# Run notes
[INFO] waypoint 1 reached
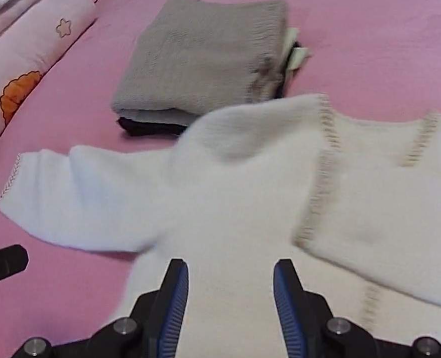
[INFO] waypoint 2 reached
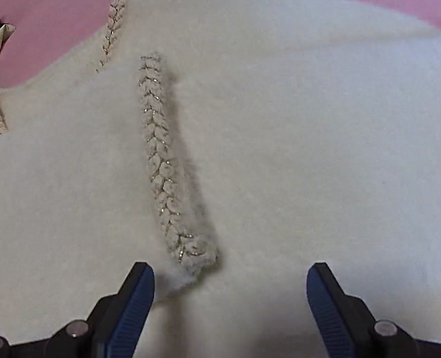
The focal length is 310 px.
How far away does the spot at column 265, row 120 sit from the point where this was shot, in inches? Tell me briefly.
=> The camera is 6.4 inches from the spot at column 265, row 120.
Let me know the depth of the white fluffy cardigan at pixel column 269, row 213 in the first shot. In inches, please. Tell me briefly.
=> That's 14.7 inches.
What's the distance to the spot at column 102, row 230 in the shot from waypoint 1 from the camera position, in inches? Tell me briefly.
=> Depth: 16.2 inches.
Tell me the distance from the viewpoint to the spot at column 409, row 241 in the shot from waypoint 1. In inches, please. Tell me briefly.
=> The depth is 12.0 inches.
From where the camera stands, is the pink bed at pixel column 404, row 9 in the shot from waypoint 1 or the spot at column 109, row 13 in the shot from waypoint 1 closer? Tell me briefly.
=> The pink bed at pixel column 404, row 9 in the shot from waypoint 1, I think.
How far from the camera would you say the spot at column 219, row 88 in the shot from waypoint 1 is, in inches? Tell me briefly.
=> That's 16.8 inches.
